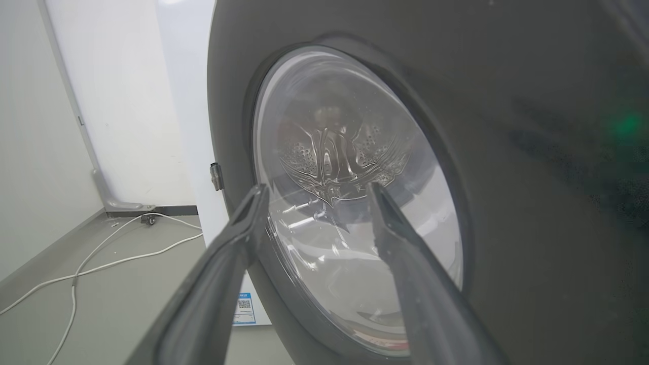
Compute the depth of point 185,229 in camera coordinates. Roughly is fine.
106 cm

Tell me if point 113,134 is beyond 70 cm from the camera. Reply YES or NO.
YES

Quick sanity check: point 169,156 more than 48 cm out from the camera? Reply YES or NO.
YES

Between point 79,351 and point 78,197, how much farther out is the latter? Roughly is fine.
38 cm

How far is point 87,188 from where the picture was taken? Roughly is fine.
101 cm

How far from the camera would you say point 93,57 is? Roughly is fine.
86 cm

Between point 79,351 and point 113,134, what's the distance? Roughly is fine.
77 cm

